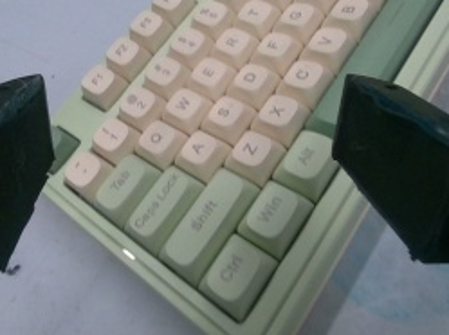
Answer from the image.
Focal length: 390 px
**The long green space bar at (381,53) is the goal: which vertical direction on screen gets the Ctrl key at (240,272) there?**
up

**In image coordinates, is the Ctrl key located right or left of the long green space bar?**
left

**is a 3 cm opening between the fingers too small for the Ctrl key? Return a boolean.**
false

